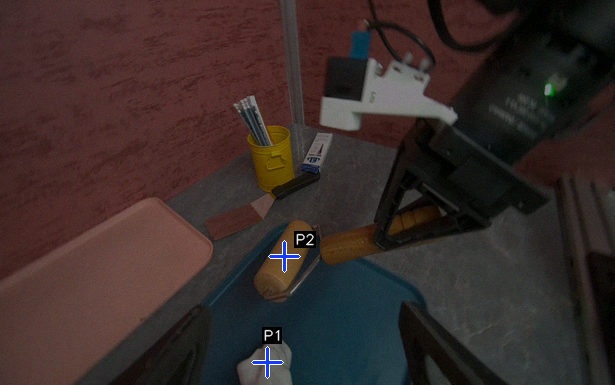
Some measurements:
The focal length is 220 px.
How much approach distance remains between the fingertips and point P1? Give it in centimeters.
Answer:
roughly 6.0 centimeters
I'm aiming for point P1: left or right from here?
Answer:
left
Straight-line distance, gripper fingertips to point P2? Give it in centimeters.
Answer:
roughly 14.0 centimeters
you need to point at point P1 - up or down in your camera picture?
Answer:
down
